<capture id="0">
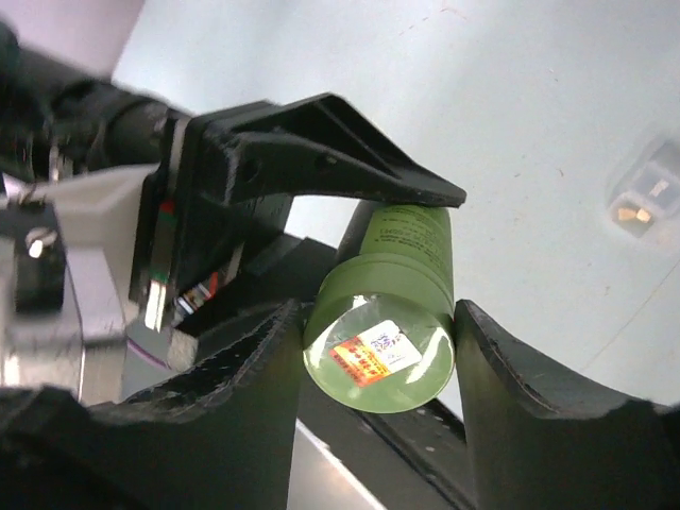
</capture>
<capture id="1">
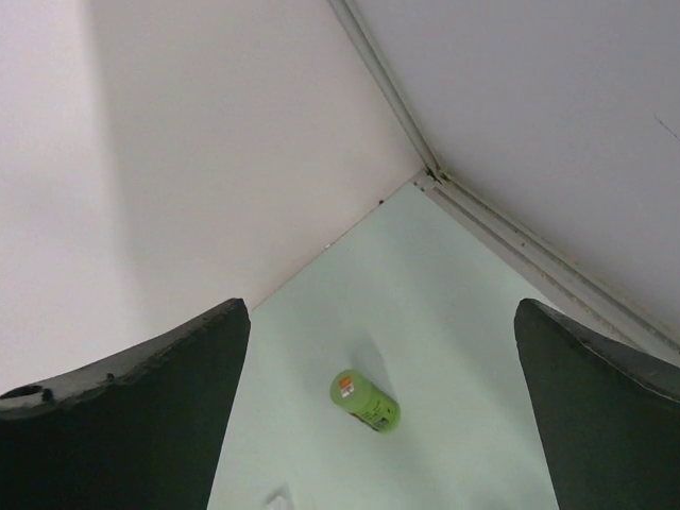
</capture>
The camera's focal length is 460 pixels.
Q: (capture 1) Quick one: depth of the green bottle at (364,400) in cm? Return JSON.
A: {"answer_cm": 57.1}
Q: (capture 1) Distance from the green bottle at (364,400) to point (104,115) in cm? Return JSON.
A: {"answer_cm": 57.7}
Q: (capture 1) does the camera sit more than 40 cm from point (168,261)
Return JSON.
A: {"answer": true}
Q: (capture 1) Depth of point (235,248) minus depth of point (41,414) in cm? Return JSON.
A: {"answer_cm": 84.9}
